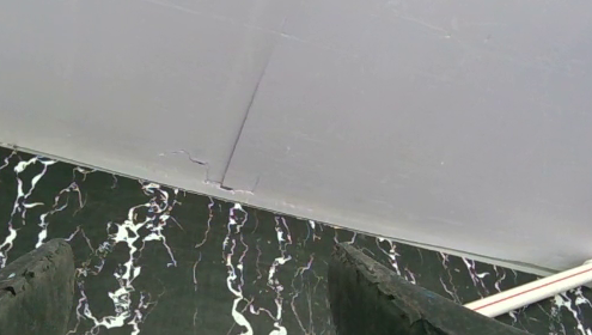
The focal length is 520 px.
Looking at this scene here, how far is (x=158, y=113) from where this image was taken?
0.615m

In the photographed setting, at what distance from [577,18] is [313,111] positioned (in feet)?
0.898

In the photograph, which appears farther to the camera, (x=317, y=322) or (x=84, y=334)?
(x=317, y=322)

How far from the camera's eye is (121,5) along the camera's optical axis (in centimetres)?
52.4

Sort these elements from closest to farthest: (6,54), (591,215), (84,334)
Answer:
(84,334), (6,54), (591,215)

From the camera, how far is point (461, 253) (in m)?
0.775

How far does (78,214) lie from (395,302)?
55.6 centimetres

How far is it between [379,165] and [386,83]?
0.120 meters

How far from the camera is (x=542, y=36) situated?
581mm

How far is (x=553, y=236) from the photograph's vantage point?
2.571 feet

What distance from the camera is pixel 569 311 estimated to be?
76.3 cm

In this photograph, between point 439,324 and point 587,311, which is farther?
point 587,311

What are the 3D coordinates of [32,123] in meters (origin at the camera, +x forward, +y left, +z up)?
(0.615, 0.335, 0.057)

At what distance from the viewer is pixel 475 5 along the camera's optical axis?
0.554 meters

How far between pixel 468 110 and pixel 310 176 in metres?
0.201

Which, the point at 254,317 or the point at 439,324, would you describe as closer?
the point at 439,324

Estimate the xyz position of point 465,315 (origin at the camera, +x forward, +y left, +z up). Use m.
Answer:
(0.097, -0.030, -0.027)

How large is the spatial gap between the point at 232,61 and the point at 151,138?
151 mm

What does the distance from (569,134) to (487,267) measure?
0.215 metres

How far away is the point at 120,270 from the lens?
1.809ft

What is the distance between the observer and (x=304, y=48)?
573mm

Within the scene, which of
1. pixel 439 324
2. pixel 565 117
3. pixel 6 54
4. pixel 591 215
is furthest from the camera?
pixel 591 215

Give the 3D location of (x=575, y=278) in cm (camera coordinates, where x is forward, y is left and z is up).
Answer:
(78.8, -38.5, -15.6)
